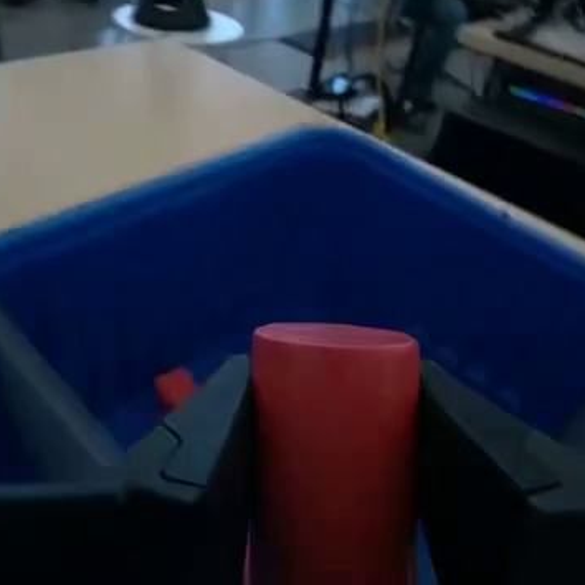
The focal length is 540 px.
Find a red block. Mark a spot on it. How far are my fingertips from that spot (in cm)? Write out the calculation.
Where the fingertips would meet: pixel (329, 381), depth: about 10.9 cm
Red block: pixel (334, 422), depth: about 8.0 cm
Forward = object depth - fingertip depth = 8.0 - 10.9 = -2.9 cm
Right of the fingertips: about -0.2 cm
Down from the fingertips: about 0.1 cm
Straight-line distance = sqrt(forward^2 + right^2 + down^2) = sqrt((-2.9)^2 + (-0.2)^2 + 0.1^2) = 2.9 cm
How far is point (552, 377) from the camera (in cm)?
42.5
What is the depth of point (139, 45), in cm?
123.9
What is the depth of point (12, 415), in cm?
36.2
